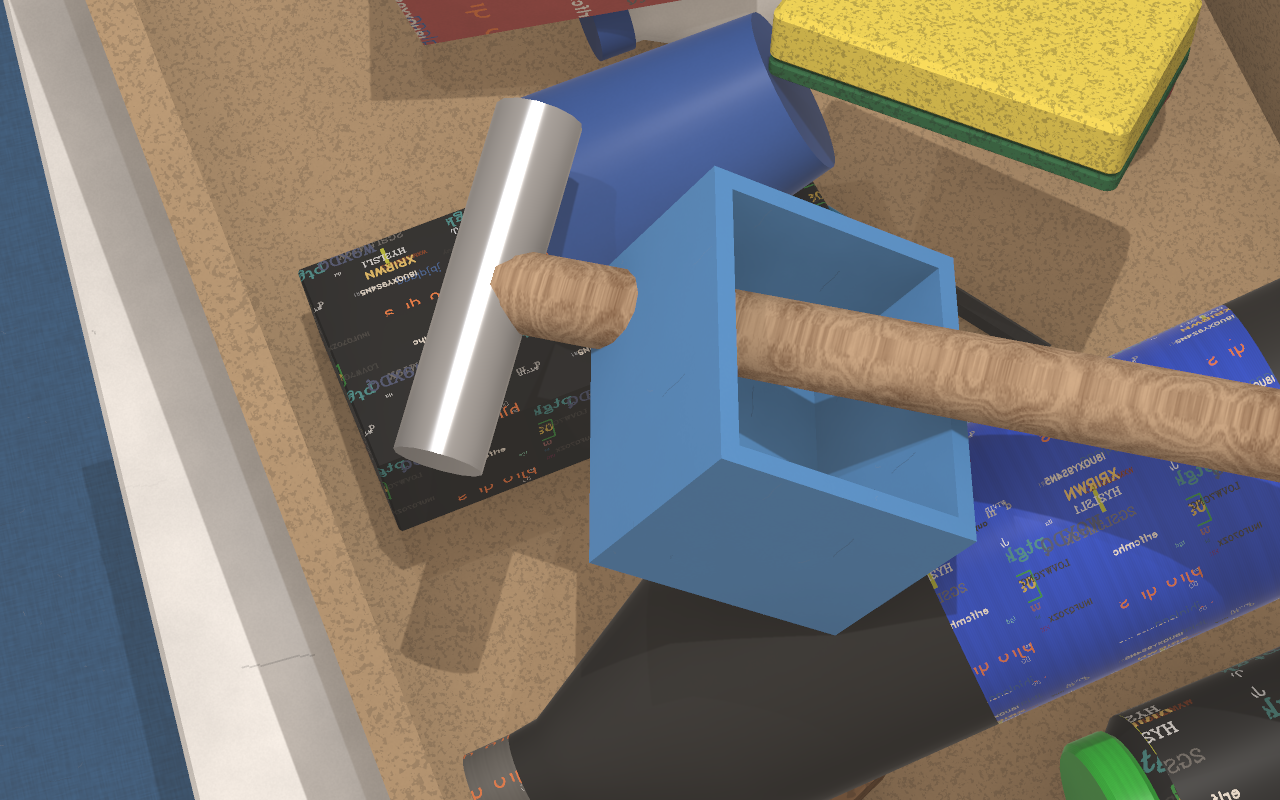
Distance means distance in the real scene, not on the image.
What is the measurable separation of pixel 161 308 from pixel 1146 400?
1.290 feet

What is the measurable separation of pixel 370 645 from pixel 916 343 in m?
0.172

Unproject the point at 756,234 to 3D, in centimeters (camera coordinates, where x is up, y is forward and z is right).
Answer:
(4.7, 73.1, 3.3)

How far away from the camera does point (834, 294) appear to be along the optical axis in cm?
75.7

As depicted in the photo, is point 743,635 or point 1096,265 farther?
point 1096,265

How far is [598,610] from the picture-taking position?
0.892 metres

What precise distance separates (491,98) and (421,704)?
22.9cm

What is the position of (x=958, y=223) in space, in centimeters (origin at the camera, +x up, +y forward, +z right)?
(6.5, 93.8, 11.7)

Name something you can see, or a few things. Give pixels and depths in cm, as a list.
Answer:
- bin (686, 419): 68.5 cm
- hammer (777, 341): 71.7 cm

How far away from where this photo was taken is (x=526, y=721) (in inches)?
34.64

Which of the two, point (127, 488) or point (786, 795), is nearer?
point (786, 795)

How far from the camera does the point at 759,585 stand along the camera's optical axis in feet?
2.368

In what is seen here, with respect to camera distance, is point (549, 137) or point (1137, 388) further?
point (549, 137)

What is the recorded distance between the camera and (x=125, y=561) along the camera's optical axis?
67.69 inches

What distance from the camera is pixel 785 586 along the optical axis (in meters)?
0.722

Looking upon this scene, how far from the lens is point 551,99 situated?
2.687ft

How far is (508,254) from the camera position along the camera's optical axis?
0.747 m

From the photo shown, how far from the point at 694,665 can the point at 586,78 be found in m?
0.197
